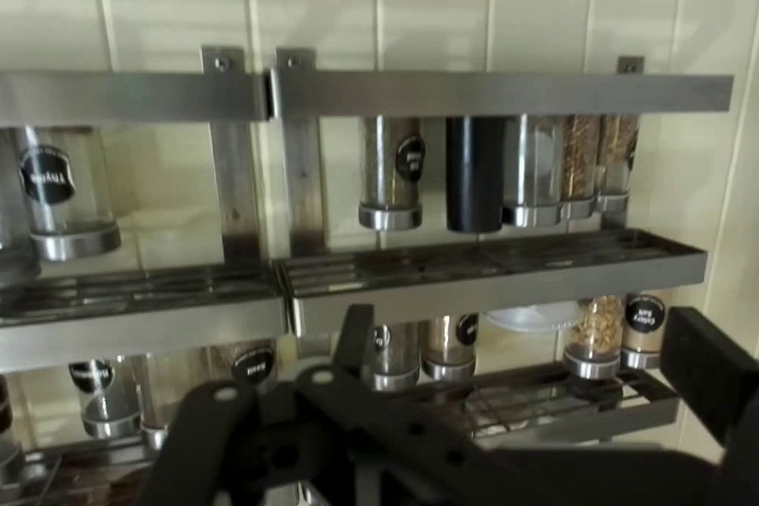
**How much is the width of the black container @ column 473, row 132? Reply in plain English.**
Something like 1.4 inches.

**How long is the black container @ column 473, row 132 at its longest point? Reply in plain English.**
2.8 inches.

**If you measured straight from the rack @ column 421, row 283 to the label @ column 45, row 160 with a ruler, what would you get? Reply in plain English.**
Roughly 8.5 inches in a straight line.

